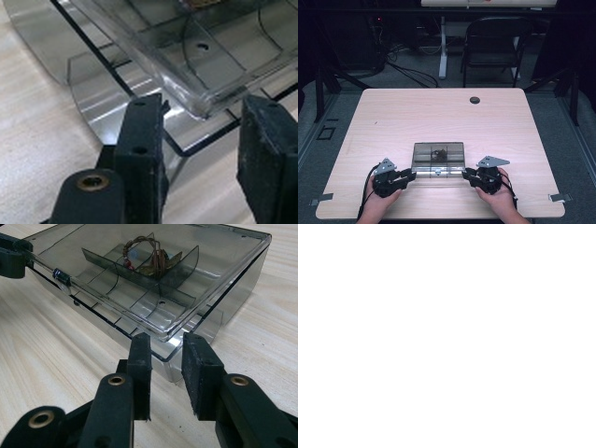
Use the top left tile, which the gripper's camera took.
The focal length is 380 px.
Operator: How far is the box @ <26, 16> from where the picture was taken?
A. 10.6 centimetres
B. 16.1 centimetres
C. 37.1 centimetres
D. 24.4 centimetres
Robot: B.
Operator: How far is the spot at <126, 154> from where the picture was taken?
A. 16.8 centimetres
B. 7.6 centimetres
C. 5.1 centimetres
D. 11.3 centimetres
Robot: B.
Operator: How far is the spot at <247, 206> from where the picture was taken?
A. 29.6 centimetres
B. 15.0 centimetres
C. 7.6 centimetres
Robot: B.
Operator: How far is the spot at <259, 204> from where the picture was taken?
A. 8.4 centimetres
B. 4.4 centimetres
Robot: A.
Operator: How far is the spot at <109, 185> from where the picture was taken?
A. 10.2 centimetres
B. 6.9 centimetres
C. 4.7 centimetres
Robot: B.
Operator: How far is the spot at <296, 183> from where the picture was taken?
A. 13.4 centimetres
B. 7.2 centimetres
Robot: B.
